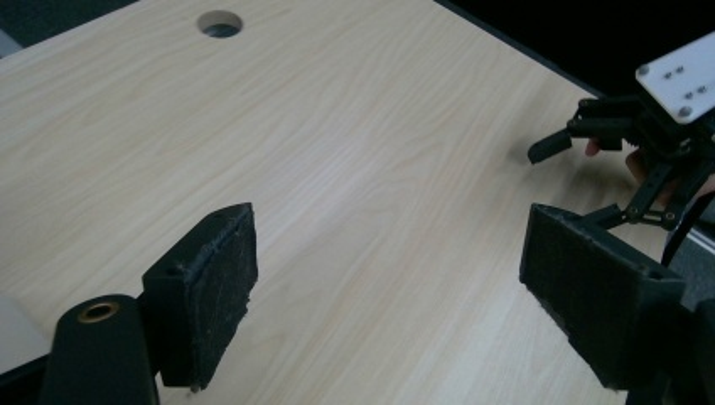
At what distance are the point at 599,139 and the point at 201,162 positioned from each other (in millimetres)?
358

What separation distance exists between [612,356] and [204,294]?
0.261 ft

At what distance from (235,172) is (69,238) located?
0.128m

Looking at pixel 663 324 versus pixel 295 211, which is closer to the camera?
pixel 663 324

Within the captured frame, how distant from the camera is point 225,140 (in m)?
0.332

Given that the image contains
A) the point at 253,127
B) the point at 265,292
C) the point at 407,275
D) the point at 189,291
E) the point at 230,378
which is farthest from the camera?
the point at 253,127

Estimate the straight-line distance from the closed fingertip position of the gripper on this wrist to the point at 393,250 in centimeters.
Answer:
19.8

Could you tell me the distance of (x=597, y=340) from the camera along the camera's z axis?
74 millimetres

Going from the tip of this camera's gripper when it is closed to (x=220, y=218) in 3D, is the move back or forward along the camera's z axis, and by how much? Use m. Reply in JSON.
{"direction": "back", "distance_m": 0.028}

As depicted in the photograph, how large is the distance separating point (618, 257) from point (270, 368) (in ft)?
0.765

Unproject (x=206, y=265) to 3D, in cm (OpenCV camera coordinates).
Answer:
(-2.9, 1.2, 7.0)

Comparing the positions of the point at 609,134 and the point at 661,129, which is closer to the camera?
the point at 661,129

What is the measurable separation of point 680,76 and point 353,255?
0.883 ft

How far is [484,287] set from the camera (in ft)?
1.001

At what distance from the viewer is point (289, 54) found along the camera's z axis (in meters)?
0.400

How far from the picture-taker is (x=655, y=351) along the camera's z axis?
0.220 ft

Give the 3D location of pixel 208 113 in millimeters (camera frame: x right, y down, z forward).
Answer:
(-140, -84, 343)

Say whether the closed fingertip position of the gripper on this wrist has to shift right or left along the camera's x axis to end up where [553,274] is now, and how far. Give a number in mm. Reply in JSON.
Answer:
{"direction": "right", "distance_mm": 37}

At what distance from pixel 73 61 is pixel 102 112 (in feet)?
0.234

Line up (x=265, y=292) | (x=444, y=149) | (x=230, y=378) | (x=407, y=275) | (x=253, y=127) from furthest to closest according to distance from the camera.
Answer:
(x=444, y=149), (x=253, y=127), (x=407, y=275), (x=265, y=292), (x=230, y=378)

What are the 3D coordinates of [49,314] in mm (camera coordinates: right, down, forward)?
(-205, 74, 242)

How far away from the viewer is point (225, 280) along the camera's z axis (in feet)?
0.257

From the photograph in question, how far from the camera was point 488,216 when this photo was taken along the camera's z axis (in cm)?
34.1

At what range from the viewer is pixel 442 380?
264mm

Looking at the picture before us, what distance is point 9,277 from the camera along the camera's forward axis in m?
0.248

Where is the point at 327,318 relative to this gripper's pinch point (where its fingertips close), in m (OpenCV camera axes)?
(-0.032, 0.078, 0.158)

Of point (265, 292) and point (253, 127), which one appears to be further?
point (253, 127)
